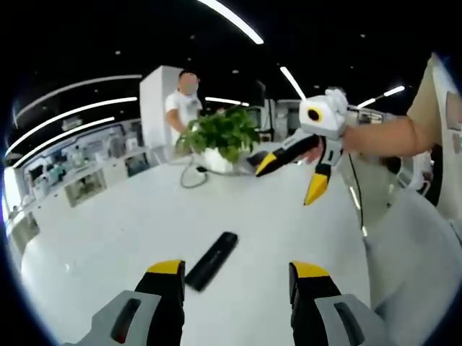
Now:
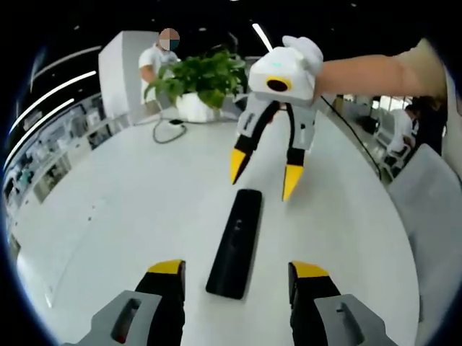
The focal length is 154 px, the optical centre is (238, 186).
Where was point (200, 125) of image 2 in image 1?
[220, 176]
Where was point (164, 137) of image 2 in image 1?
[190, 182]
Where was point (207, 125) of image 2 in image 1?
[225, 177]
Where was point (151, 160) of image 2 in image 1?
[176, 200]
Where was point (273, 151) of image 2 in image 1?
[267, 204]
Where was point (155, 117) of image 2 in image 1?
[186, 160]
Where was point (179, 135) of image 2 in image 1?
[201, 182]
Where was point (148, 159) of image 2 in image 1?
[173, 199]
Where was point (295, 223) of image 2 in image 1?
[257, 259]
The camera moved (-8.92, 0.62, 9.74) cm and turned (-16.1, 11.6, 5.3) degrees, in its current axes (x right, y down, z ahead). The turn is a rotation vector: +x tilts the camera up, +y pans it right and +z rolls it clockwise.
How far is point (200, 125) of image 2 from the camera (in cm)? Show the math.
In image 1: (220, 176)
Lens distortion: too large to triangulate
Estimated depth ≈ 53.1 cm
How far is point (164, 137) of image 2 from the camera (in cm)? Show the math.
In image 1: (190, 182)
Lens distortion: too large to triangulate
Estimated depth ≈ 47.1 cm
